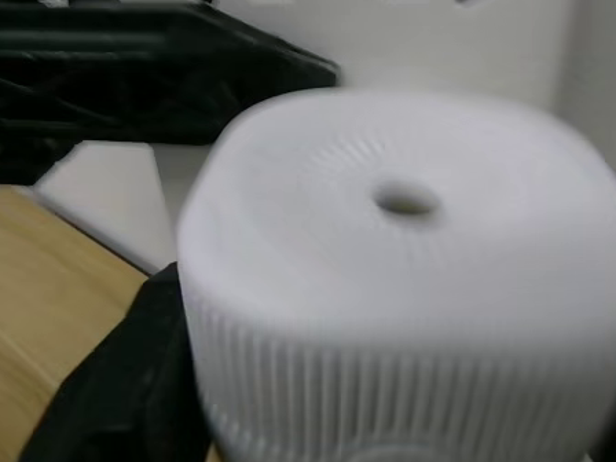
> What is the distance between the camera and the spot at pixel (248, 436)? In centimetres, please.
6.5 centimetres.
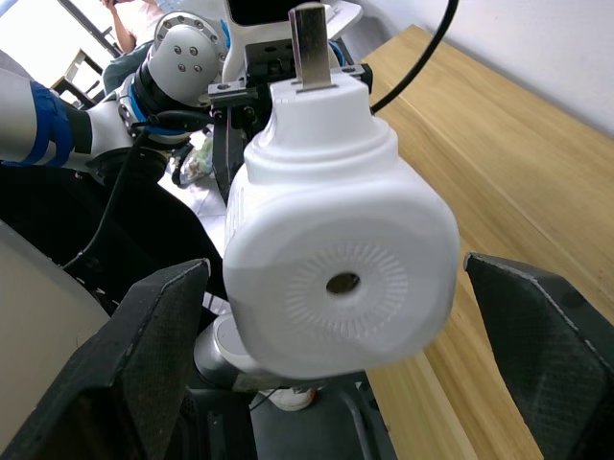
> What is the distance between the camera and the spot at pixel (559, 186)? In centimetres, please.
33.8 centimetres.
